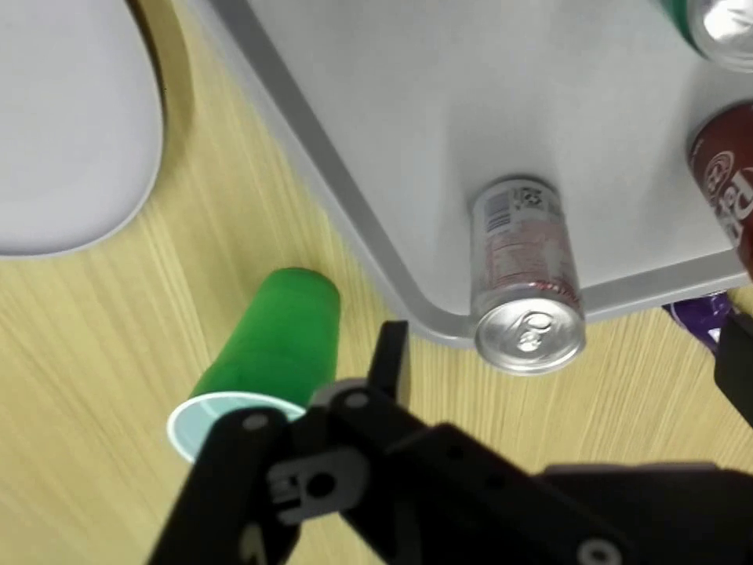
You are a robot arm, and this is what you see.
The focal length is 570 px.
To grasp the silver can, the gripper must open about 2.1in.
